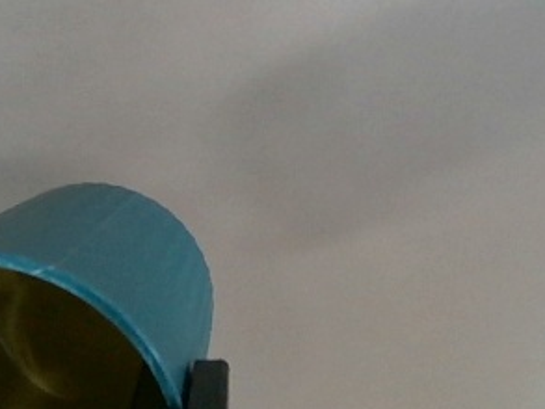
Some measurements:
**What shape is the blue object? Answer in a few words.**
A hollow, rounded cylinder

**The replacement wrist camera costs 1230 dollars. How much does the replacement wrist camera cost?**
The replacement wrist camera costs 1230 dollars.

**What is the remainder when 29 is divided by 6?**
The remainder when 29 is divided by 6 is 5.

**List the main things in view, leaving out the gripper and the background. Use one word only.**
Cup

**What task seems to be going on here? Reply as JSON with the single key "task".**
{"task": "handling a blue cup-like object"}

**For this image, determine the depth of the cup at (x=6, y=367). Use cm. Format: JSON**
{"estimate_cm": 21.0}

